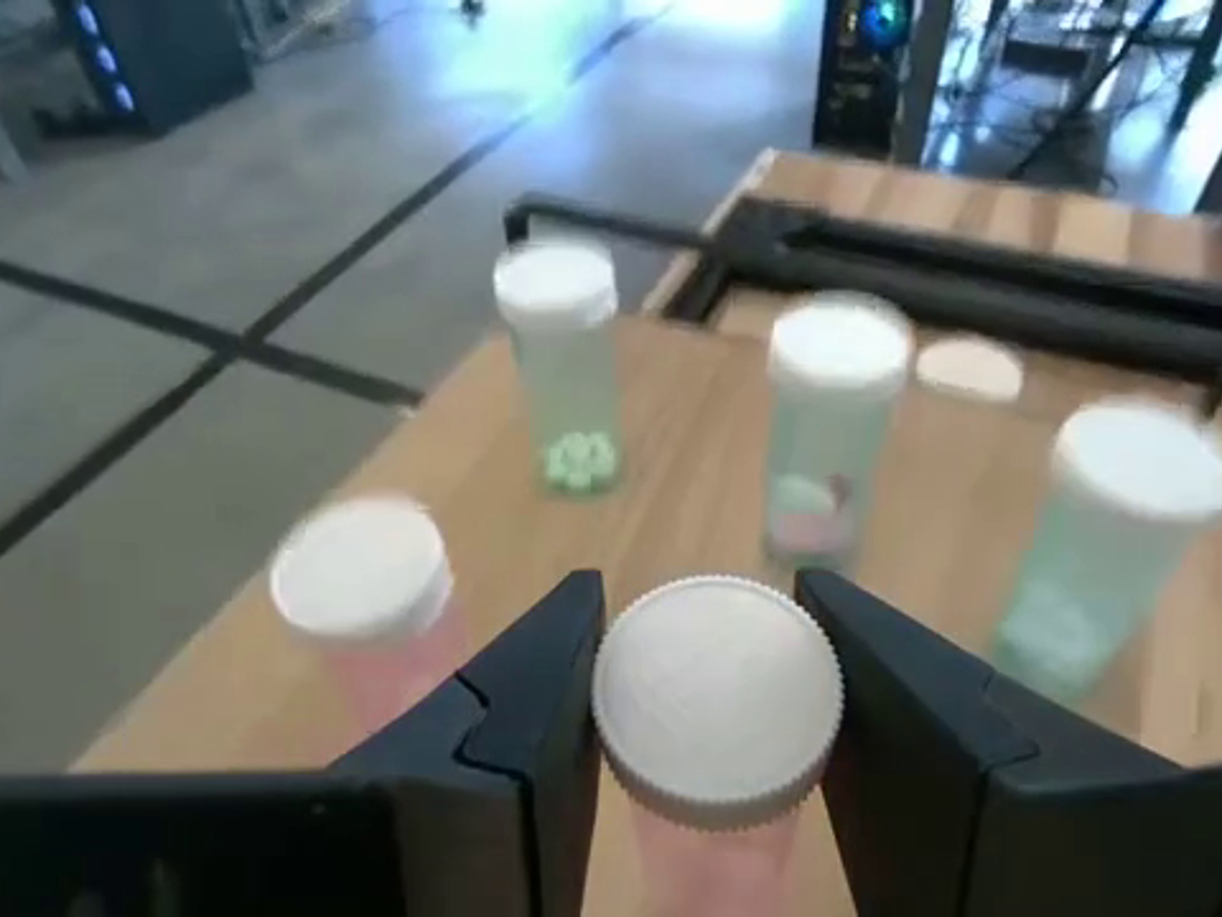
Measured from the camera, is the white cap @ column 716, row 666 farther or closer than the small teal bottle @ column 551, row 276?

closer

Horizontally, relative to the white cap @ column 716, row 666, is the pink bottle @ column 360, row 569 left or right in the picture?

left

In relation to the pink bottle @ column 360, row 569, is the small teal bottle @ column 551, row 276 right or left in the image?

right

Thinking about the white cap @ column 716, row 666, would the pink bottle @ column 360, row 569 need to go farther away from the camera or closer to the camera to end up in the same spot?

closer

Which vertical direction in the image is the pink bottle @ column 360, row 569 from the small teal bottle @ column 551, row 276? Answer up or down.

down

